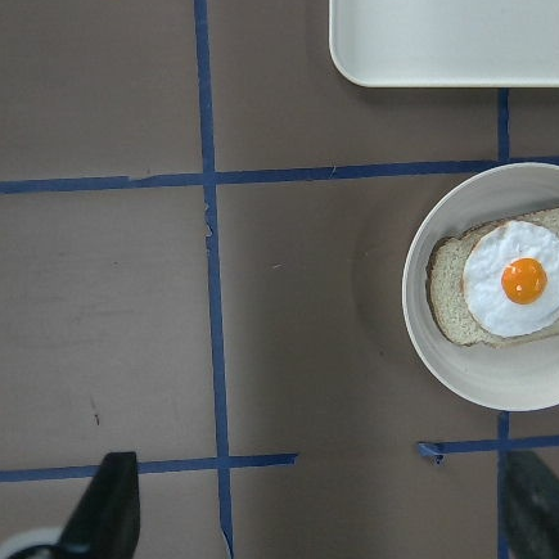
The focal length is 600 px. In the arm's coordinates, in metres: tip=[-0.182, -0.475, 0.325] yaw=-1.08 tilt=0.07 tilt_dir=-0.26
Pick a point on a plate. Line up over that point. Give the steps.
Plate: pixel (522, 379)
Spot straight below the gripper: (266, 299)
Error right in the picture ≈ 0.211 m
Error up in the picture ≈ -0.071 m
Picture right, in the arm's axes = (cos(yaw), sin(yaw)) = (cos(-1.08), sin(-1.08)) = (0.471, -0.882)
Picture up, in the arm's axes = (-sin(yaw), cos(yaw)) = (0.882, 0.471)
Move = error right × picture right + error up × picture up = 0.211 × (0.471, -0.882) + (-0.071) × (0.882, 0.471) = (0.037, -0.220) m
New position = tip + move = (-0.182, -0.475) + (0.037, -0.220) = (-0.145, -0.695) m
Length of the move = √(0.037² + (-0.220)²) = 0.223 m
Lined up before the move (within 0.02 m)? 0.223 ≥ 0.02, so no
